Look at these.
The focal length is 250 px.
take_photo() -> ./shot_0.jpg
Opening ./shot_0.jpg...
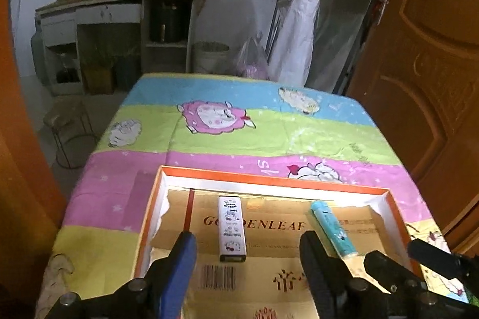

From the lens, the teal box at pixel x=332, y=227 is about 10 inches away.
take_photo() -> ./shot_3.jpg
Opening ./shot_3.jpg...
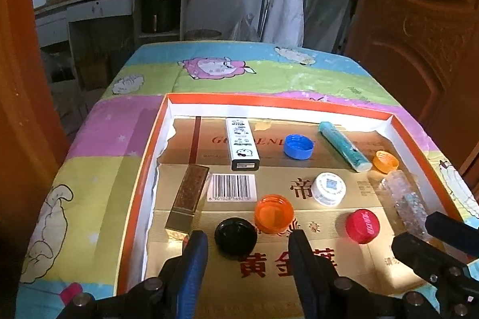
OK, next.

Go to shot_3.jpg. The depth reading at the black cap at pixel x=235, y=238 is 7 inches.
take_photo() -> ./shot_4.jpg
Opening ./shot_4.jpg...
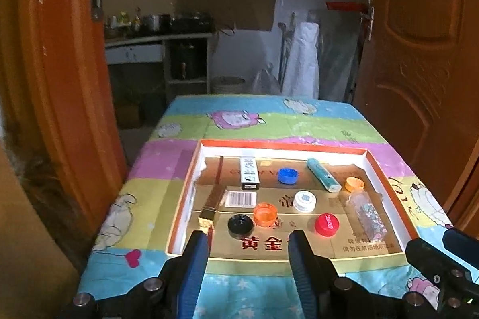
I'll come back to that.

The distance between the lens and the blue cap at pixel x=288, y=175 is 15 inches.
